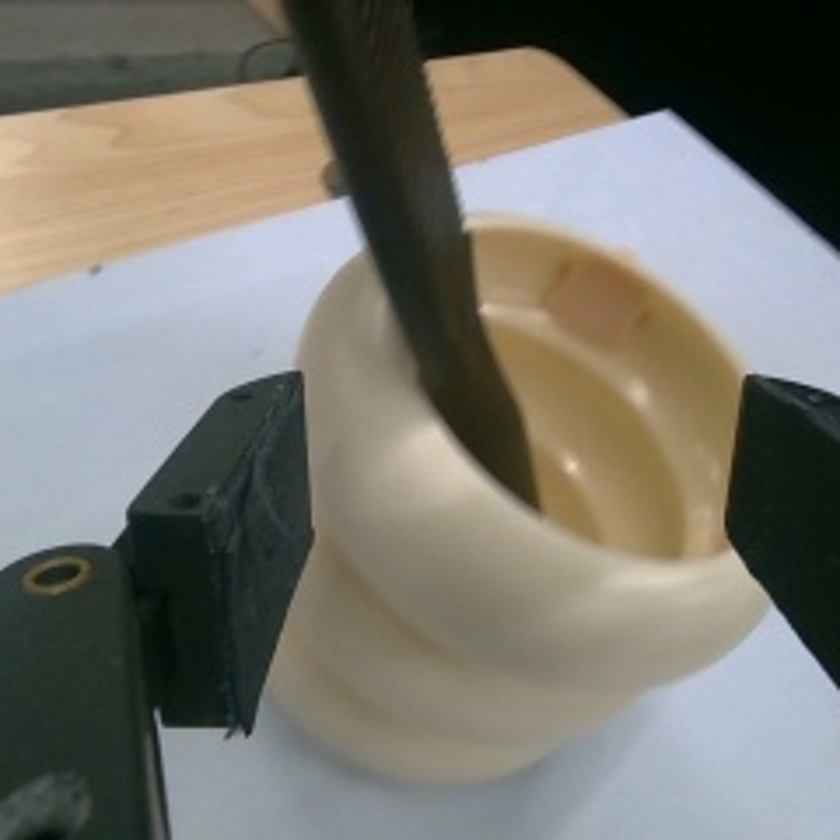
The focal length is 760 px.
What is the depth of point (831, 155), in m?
1.027
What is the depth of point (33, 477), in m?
0.193
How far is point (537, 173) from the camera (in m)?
0.388
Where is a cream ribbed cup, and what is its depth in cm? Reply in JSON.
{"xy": [491, 579], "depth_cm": 11.4}
